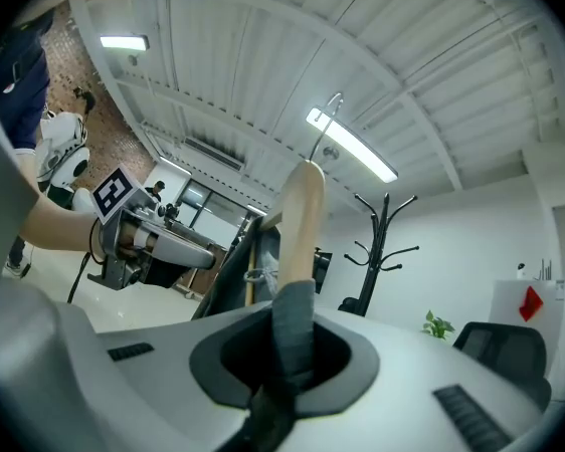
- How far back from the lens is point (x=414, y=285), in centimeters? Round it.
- roughly 126 cm
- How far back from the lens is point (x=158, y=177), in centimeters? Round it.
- roughly 409 cm
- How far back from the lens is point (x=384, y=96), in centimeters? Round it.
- roughly 96 cm
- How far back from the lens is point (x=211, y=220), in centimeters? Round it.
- roughly 488 cm
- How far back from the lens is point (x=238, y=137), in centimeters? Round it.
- roughly 241 cm
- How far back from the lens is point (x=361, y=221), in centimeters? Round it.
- roughly 258 cm
